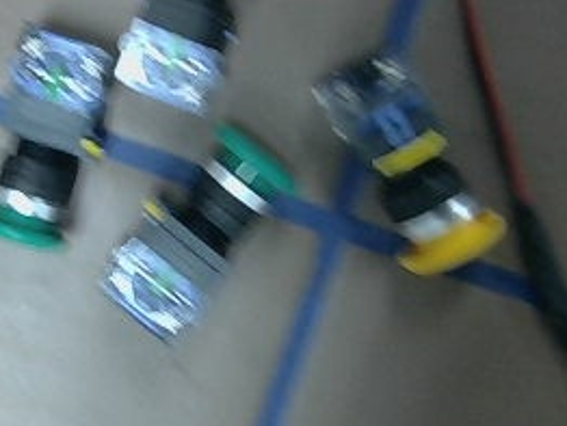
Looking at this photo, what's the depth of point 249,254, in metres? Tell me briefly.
Point 249,254 sits 0.389 m from the camera.
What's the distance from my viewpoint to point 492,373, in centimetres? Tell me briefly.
Point 492,373 is at a depth of 40.3 cm.
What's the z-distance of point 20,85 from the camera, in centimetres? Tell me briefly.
Seen from the camera, point 20,85 lies at a depth of 36.6 cm.
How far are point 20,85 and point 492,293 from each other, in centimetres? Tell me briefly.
A string stretched from point 20,85 to point 492,293 would measure 19.6 cm.
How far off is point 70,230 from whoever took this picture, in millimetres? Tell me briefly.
The range from the camera to point 70,230 is 381 mm.
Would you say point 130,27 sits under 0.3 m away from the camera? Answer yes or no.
No.
